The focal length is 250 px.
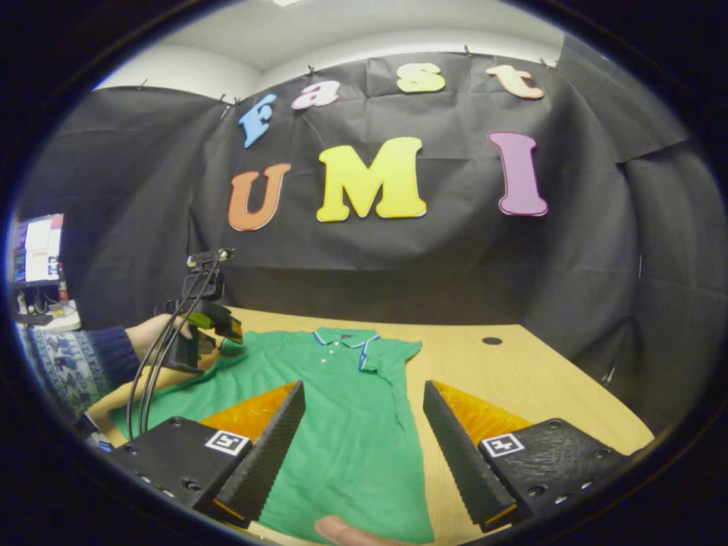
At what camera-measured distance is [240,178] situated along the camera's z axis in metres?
0.874

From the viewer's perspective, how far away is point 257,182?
33.36 inches

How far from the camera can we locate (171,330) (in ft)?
0.909

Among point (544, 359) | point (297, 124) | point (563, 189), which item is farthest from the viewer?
point (297, 124)

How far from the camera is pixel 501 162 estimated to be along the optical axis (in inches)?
22.49

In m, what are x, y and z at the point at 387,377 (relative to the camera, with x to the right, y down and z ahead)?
(0.041, 0.205, 0.384)

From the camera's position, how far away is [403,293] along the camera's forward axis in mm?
713

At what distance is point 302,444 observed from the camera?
0.214 metres

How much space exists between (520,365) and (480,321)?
30.4cm

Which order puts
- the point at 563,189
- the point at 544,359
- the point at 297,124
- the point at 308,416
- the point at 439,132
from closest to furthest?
the point at 308,416
the point at 544,359
the point at 563,189
the point at 439,132
the point at 297,124

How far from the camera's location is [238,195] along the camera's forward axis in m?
0.868

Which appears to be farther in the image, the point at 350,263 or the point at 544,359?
the point at 350,263

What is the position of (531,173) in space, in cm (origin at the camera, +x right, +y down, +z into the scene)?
(49.3, -34.2, 53.6)

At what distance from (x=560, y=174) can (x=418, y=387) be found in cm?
78.6

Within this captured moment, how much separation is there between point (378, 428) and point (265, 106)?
1467mm

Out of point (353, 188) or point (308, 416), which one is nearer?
point (308, 416)

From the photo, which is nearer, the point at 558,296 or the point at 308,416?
the point at 308,416

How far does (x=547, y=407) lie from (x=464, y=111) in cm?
96.6

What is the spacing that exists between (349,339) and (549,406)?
0.466 metres

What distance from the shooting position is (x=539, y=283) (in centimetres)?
58.7

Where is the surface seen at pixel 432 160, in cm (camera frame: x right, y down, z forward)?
(20.9, -39.6, 65.4)

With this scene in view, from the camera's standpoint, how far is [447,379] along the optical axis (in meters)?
0.370

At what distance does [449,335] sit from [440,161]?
0.578 m
